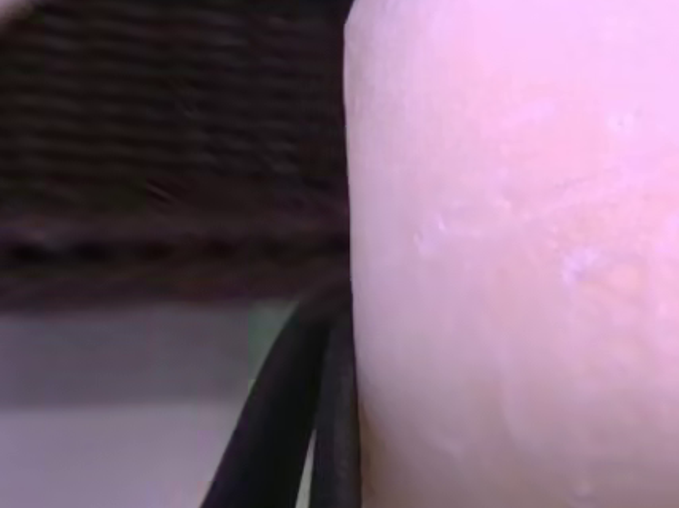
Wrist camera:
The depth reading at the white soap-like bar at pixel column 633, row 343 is 107 mm.
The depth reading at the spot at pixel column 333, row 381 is 116 mm.
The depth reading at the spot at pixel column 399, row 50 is 115 mm.
